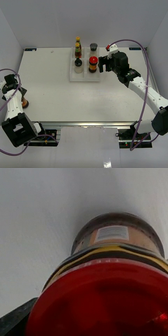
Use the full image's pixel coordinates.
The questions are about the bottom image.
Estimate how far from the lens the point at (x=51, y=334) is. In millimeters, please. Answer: 105 mm
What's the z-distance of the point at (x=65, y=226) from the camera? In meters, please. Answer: 0.235 m
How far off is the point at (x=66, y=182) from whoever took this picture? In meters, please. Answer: 0.227 m
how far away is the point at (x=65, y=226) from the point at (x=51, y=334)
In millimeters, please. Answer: 138 mm
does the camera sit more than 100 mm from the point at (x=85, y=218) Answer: Yes
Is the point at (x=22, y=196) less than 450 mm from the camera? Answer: Yes
